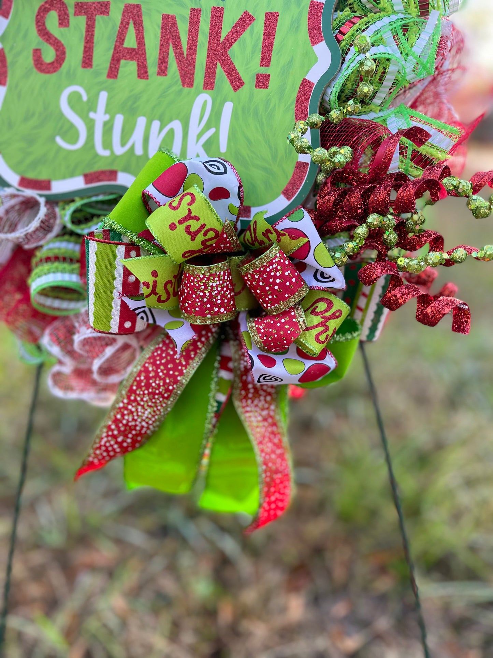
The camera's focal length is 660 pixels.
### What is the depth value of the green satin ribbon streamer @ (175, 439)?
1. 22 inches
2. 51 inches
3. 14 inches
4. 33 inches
1

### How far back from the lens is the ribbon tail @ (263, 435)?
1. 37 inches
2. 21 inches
2

